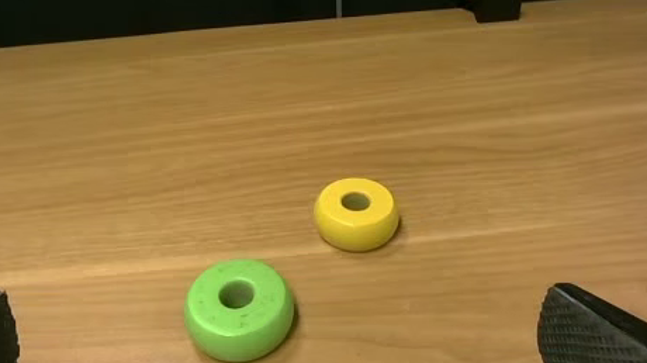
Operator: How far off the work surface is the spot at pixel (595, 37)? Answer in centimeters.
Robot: Roughly 0.0cm.
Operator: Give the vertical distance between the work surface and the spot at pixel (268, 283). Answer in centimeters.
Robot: Roughly 2.0cm.
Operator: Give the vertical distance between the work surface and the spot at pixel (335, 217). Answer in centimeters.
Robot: Roughly 1.9cm.
